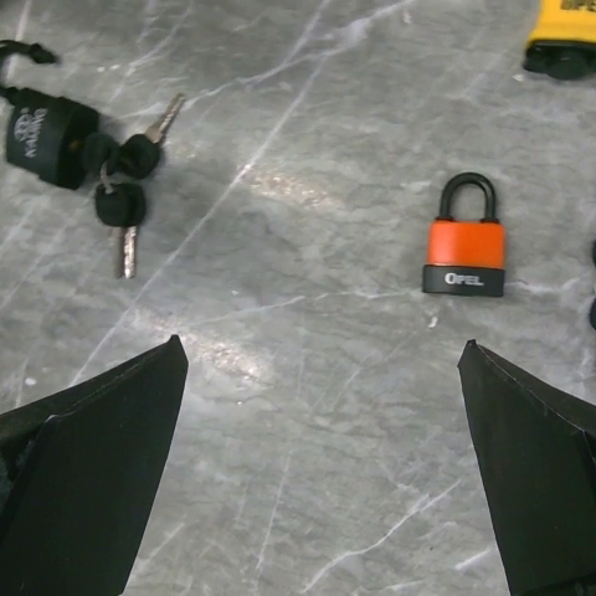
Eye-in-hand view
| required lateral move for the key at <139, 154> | left |
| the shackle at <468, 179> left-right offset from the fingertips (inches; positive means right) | 3.2 |
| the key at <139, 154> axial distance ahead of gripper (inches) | 7.7 |
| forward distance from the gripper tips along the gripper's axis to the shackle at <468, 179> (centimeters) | 15.3 |
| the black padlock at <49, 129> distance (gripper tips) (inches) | 10.6 |
